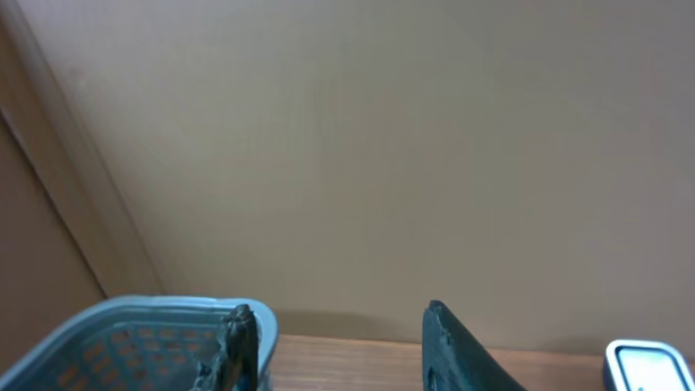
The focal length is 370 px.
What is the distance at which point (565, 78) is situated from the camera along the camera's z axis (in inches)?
16.99

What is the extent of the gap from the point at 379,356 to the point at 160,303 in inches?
15.90

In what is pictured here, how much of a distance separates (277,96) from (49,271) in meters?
0.478

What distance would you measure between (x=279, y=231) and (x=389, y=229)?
0.638ft

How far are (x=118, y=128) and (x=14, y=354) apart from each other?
1.232 ft

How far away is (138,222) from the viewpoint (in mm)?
719

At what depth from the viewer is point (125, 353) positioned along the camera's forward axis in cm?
49.8

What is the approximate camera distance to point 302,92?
0.515 meters

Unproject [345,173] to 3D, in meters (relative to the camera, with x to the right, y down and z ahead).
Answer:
(-0.003, -0.033, 0.562)

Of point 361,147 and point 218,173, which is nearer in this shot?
point 361,147

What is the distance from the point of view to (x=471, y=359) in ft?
0.218

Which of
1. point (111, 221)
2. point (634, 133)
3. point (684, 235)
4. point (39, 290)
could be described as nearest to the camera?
point (634, 133)

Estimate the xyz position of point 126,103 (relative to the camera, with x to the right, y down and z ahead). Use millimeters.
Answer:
(-359, -149, 594)

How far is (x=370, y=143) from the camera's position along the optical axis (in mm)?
527

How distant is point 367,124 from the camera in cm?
51.5

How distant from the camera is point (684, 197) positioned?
468 mm

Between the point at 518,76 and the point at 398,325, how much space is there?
0.472 meters

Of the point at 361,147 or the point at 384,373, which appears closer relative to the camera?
the point at 361,147

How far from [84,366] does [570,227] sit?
2.224 feet

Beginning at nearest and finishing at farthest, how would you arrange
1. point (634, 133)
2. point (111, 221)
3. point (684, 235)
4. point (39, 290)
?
1. point (634, 133)
2. point (684, 235)
3. point (39, 290)
4. point (111, 221)

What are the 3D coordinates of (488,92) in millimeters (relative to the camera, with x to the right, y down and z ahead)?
(177, -130, 458)

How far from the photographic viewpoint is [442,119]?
0.488m

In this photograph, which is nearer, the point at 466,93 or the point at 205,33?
the point at 466,93
